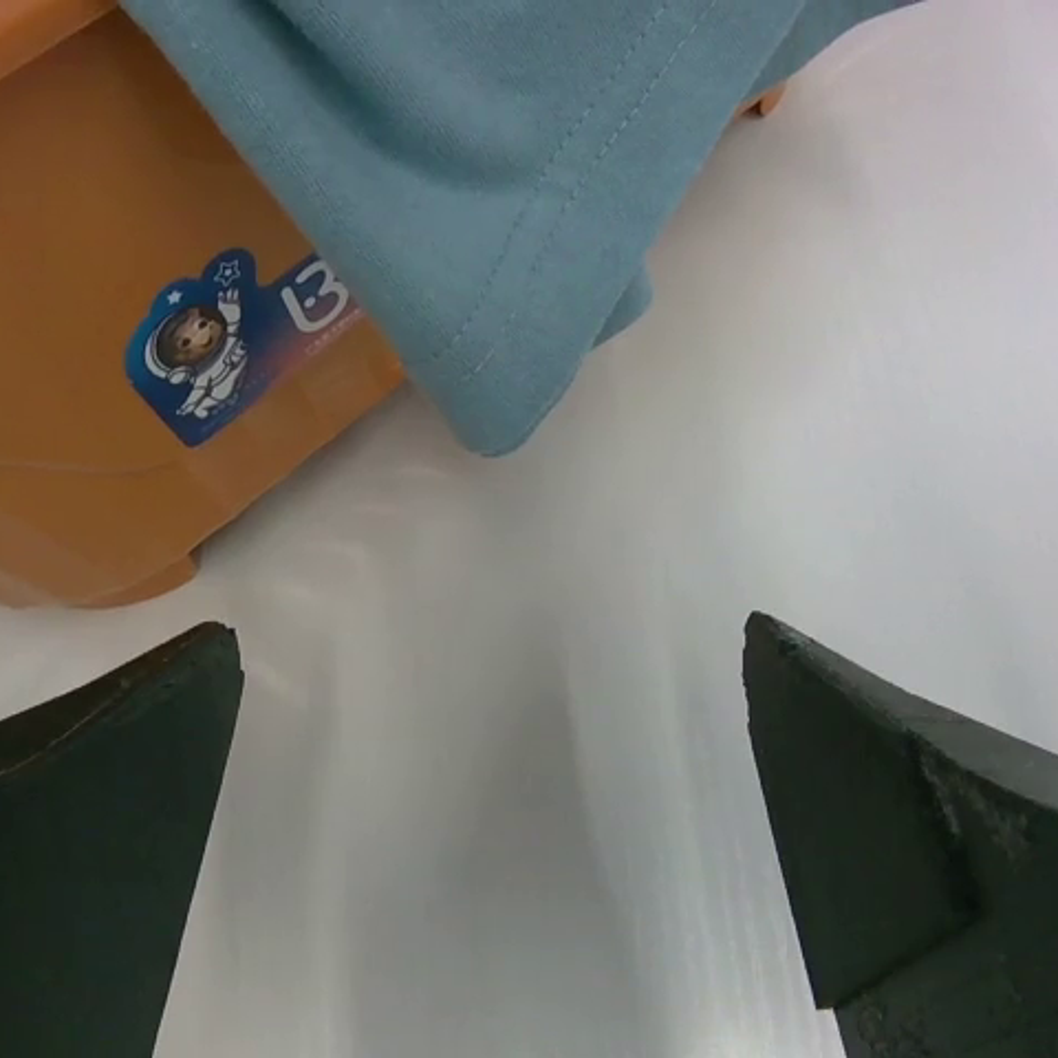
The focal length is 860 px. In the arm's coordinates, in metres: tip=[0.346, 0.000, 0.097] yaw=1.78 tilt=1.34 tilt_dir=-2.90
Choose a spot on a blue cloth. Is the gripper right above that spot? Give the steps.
Blue cloth: at (486, 159)
Spot straight below the gripper: (527, 742)
Error right in the picture ≈ 0.007 m (measured parallel to the ground, though from here the point appears left of the landing spot)
Error up in the picture ≈ 0.058 m
Picture right, in the arm's axes = (cos(yaw), sin(yaw)) = (cos(1.78), sin(1.78)) = (-0.208, 0.978)
Picture up, in the arm's axes = (-sin(yaw), cos(yaw)) = (-0.978, -0.208)
Move = error right * picture right + error up * picture up = 0.007 * (-0.208, 0.978) + 0.058 * (-0.978, -0.208) = (-0.058, -0.005) m
Goal = tip + move = (0.346, 0.000) + (-0.058, -0.005) = (0.288, -0.005) m
Distance to move = sqrt((-0.058)^2 + (-0.005)^2) = 0.058 m
Lined up (within 0.02 m)? 0.058 >= 0.02, so no
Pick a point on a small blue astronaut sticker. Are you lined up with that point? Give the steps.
Small blue astronaut sticker: at (217, 340)
Spot straight below the gripper: (527, 742)
Error right in the picture ≈ -0.054 m
Error up in the picture ≈ 0.063 m
Picture right, in the arm's axes = (cos(yaw), sin(yaw)) = (cos(1.78), sin(1.78)) = (-0.208, 0.978)
Picture up, in the arm's axes = (-sin(yaw), cos(yaw)) = (-0.978, -0.208)
Move = error right * picture right + error up * picture up = -0.054 * (-0.208, 0.978) + 0.063 * (-0.978, -0.208) = (-0.050, -0.066) m
Goal = tip + move = (0.346, 0.000) + (-0.050, -0.066) = (0.296, -0.066) m
Distance to move = sqrt((-0.050)^2 + (-0.066)^2) = 0.083 m
Lined up (within 0.02 m)? 0.083 >= 0.02, so no
